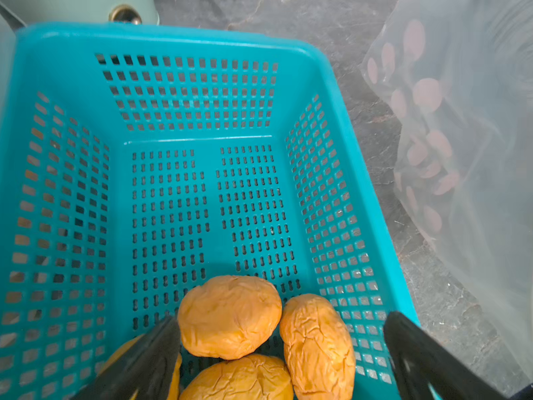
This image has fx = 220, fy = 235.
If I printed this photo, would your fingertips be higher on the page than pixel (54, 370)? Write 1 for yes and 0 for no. 1
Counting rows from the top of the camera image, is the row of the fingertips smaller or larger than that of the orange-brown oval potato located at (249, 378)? smaller
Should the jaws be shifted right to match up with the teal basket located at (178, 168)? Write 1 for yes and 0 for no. 0
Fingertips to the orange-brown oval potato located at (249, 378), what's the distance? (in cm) about 11.1 centimeters
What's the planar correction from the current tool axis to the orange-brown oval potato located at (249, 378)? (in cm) left: 2.3 centimeters, then down: 10.3 centimeters
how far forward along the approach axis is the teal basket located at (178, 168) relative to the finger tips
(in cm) about 19.2 centimeters
